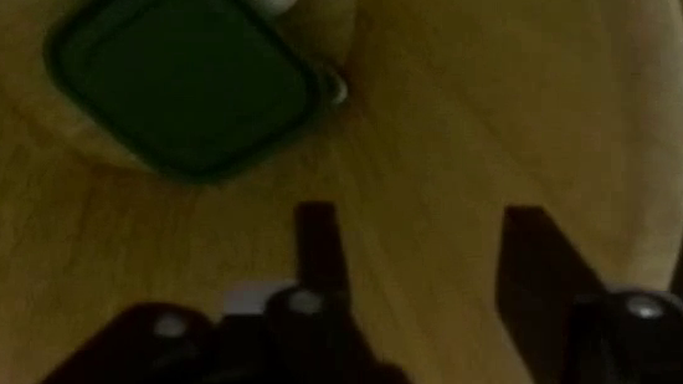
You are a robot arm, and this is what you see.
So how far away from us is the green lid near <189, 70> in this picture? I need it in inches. 13.1
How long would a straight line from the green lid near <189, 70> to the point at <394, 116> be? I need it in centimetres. 7.8
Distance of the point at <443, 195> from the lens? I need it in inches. 11.4
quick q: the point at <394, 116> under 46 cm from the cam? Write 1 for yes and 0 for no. 1
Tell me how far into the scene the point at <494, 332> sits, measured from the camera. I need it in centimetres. 26.0
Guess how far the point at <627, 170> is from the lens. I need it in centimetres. 20.5
